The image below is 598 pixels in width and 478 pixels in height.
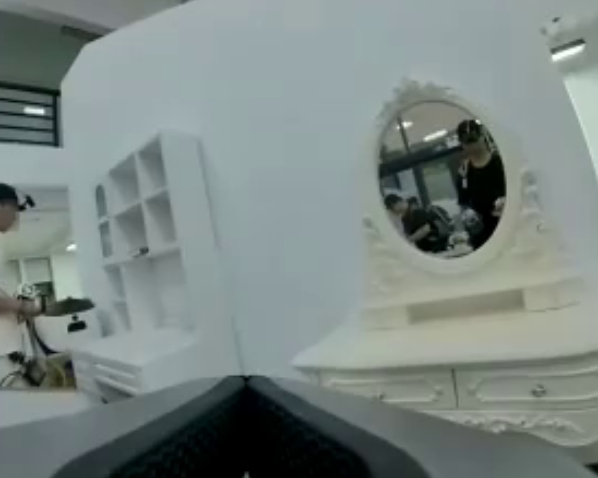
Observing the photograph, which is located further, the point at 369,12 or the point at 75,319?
the point at 75,319

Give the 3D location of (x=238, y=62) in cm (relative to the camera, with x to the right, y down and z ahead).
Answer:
(-30.9, -96.9, 162.1)

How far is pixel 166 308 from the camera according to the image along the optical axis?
2.03 m

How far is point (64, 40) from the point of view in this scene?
342.7 centimetres

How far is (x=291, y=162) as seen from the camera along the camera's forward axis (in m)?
1.51

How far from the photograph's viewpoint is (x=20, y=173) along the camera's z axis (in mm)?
2986

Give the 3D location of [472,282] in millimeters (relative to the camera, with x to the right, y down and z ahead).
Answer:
(615, 158, 1125)

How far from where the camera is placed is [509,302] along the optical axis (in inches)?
39.43

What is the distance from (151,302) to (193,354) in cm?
69.8

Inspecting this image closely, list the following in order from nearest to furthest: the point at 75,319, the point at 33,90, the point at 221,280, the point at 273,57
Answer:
the point at 273,57
the point at 221,280
the point at 75,319
the point at 33,90

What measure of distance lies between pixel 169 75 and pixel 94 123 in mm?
1144

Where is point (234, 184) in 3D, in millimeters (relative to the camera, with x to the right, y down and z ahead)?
(-341, -291, 1708)

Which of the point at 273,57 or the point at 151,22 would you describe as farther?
the point at 151,22

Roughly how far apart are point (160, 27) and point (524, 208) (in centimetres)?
247.3

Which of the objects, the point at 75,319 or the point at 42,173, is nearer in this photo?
the point at 75,319

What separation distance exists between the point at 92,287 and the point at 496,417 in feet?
9.60

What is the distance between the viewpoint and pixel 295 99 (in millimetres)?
1464

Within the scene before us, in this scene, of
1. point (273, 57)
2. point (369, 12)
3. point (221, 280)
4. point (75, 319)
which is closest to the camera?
point (369, 12)

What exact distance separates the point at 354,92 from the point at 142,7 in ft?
15.36

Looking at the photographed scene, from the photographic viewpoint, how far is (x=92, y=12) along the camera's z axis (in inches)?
131.22

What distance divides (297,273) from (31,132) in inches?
153.19

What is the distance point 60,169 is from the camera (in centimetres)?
333.5

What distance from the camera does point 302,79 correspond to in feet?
4.71
